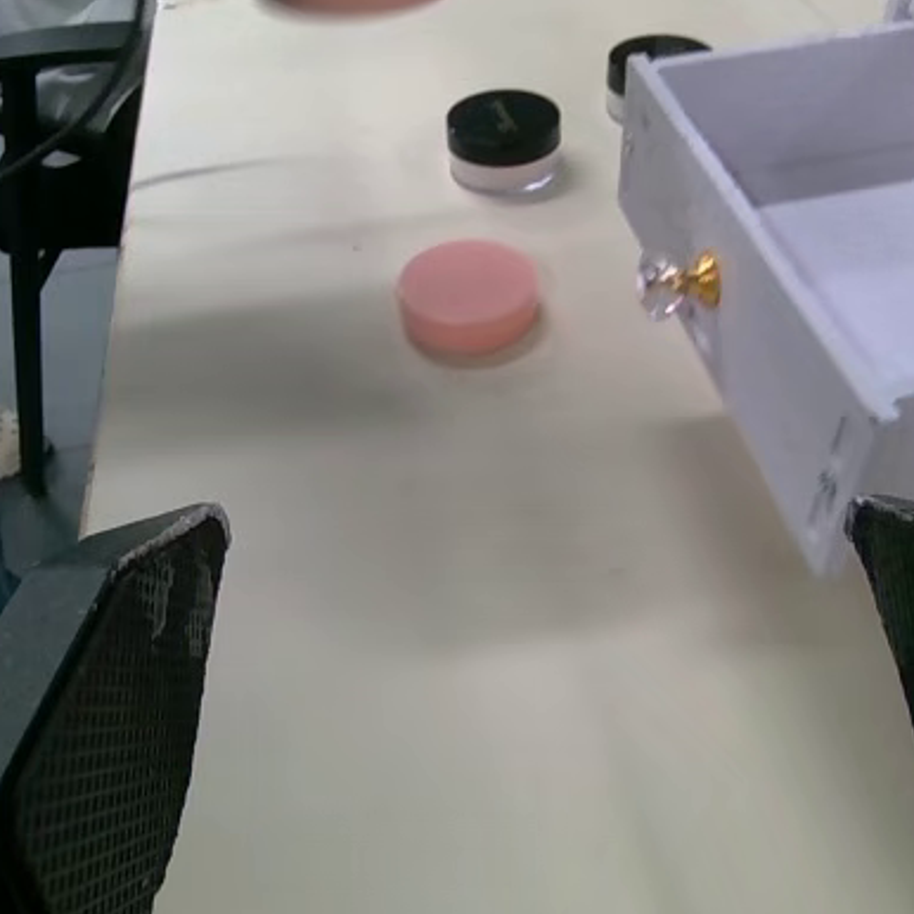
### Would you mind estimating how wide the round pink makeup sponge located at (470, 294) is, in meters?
0.053m

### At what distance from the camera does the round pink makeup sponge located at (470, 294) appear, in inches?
13.8in

